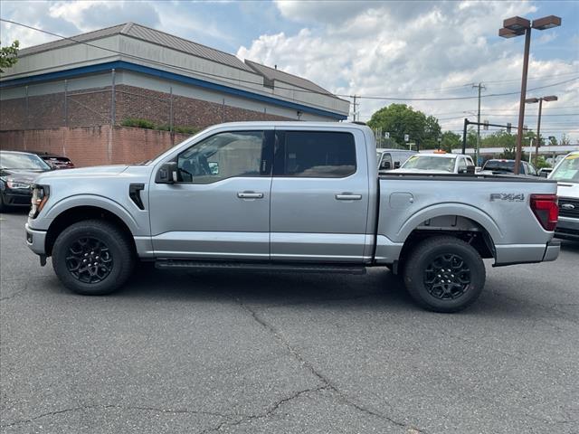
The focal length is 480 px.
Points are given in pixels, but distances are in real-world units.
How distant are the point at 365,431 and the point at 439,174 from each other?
11.6 ft

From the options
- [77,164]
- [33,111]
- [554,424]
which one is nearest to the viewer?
[554,424]

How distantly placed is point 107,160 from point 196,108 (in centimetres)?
875

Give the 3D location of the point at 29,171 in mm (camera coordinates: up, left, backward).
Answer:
(1207, 6869, -12719)

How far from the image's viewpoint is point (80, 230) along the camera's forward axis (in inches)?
210

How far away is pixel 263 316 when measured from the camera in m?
4.95

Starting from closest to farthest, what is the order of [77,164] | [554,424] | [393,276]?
[554,424], [393,276], [77,164]

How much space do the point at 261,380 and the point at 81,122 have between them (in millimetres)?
23676

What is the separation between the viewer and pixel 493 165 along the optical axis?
2528 cm

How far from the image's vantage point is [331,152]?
206 inches

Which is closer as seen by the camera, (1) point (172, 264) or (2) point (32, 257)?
(1) point (172, 264)

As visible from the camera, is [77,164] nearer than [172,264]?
No

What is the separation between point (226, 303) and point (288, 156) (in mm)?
1749

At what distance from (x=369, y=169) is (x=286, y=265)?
138 centimetres

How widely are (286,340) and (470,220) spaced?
2.41 m

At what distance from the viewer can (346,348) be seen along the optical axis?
164 inches

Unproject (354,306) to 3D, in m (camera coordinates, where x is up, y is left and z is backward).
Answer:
(-1.00, -0.72, -5.35)

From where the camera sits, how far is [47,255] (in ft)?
18.2

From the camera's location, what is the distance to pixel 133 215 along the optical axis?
17.2 ft

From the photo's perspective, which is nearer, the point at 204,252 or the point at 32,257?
the point at 204,252

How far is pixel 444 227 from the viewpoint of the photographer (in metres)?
5.27

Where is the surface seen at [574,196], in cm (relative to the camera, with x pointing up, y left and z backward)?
(37, -517, -873)

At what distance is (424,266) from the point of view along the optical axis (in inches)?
202
